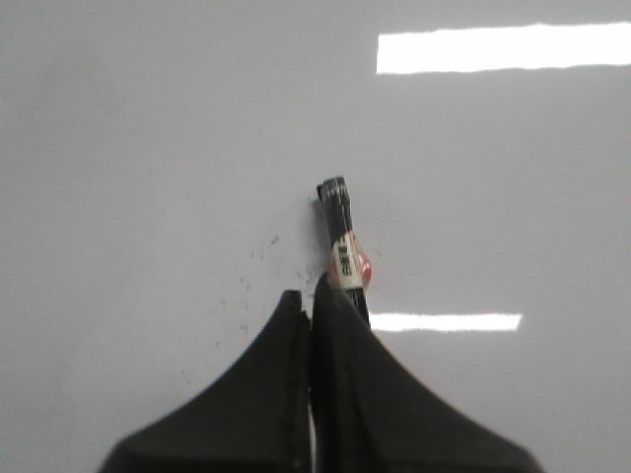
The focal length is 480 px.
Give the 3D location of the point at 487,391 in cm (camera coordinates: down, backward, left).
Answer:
(12.3, -33.9, -11.9)

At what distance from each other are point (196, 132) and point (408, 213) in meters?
0.181

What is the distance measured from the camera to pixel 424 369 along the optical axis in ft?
1.127

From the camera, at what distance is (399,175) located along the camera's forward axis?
0.383 m

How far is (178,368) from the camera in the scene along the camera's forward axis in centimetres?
34.5

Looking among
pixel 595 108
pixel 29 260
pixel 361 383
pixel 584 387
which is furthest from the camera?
pixel 595 108

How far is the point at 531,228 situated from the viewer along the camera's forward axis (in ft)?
1.215

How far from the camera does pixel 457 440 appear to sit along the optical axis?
6.2cm

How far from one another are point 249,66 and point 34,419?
308 millimetres

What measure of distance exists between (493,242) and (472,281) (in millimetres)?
34

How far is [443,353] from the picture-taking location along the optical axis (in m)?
0.346

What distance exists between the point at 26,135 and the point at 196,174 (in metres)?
0.141

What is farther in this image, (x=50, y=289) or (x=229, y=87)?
(x=229, y=87)

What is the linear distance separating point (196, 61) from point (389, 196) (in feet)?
0.646

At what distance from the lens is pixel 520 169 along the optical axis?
1.257ft

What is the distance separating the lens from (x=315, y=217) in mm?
374

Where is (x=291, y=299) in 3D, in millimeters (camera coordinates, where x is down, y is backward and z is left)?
(21, -118, 6)

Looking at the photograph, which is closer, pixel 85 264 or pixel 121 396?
pixel 121 396

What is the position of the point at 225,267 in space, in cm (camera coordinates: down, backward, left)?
(4.0, -36.4, 6.9)

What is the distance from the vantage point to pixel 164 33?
0.412 m

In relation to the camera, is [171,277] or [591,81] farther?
[591,81]

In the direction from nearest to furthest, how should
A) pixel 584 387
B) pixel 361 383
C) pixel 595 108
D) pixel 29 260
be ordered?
pixel 361 383
pixel 584 387
pixel 29 260
pixel 595 108

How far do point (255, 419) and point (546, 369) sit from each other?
1.102 feet
